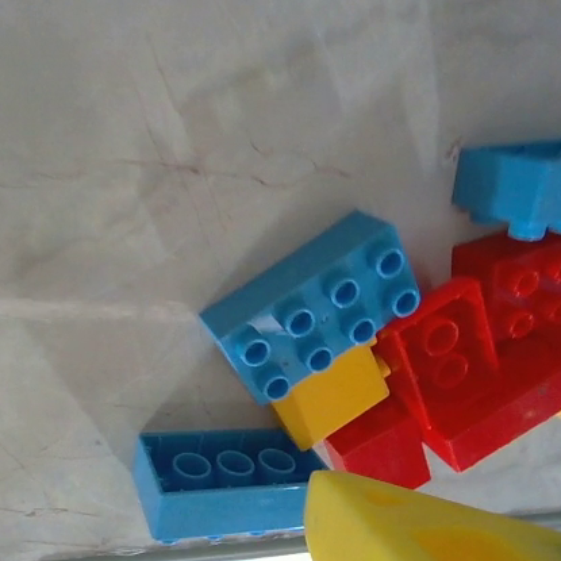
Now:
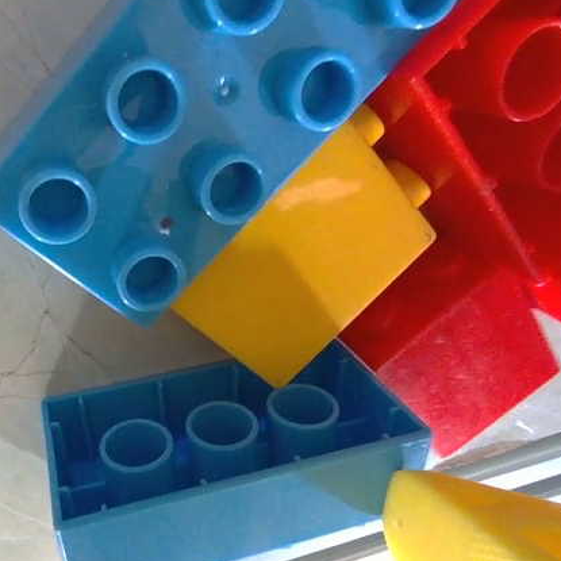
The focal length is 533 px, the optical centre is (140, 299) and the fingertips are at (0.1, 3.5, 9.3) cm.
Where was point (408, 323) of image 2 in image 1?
[361, 436]
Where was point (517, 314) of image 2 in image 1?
[414, 443]
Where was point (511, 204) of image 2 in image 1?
[423, 389]
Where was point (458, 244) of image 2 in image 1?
[397, 400]
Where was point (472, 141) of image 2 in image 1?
[412, 359]
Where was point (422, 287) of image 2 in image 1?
[374, 419]
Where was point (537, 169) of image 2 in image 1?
[435, 376]
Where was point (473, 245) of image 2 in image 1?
[404, 402]
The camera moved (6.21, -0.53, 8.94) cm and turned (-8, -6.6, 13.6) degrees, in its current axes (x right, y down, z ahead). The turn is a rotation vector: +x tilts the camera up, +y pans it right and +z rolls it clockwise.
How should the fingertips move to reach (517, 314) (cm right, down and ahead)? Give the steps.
In image 1: (414, 443)
Lens distortion: small, but there's too little parallax to triangulate reliably
Depth by eye ≈ 10.1 cm
Right of the camera = (x − centre x) × depth / focal length = (517 − 140) × 10.1 / 533 = 7.1 cm
Down from the camera = (y − centre y) × depth / focal length = (314 − 299) × 10.1 / 533 = 0.3 cm
From the fingertips = (right, down, depth) − fingertips = (7.1, 0.3, 10.1) − (0.1, 3.5, 9.3) = (7.0, -3.2, 0.8) cm
Would closing now pinch that exact spot? no
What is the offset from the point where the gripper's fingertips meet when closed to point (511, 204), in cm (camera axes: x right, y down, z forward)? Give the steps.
In image 1: (423, 389)
Lens distortion: small
Corrected for the turn = (423, 389) rotated by (8, 6.6, -13.6) degrees = (511, 237)
Parallax in y = 237 − 204 = 33 px
Pixels from centre = 237 − 299 = -62 px
Depth = (focal length × move down − pixels from centre × move ahead) / parallax = (533 × (-0.53) − (-62) × 8.94) / 33 = (-282.49 − (-554.28)) / 33 = 271.79 / 33 = 8.2 cm
Right of the camera = (x − centre x) × depth / focal length = (511 − 140) × 8.2 / 533 = 5.7 cm
Down from the camera = (y − centre y) × depth / focal length = (204 − 299) × 8.2 / 533 = -1.5 cm
From the fingertips = (right, down, depth) − fingertips = (5.7, -1.5, 8.2) − (0.1, 3.5, 9.3) = (5.6, -5.0, -1.1) cm
Would closing now pinch that exact spot? no
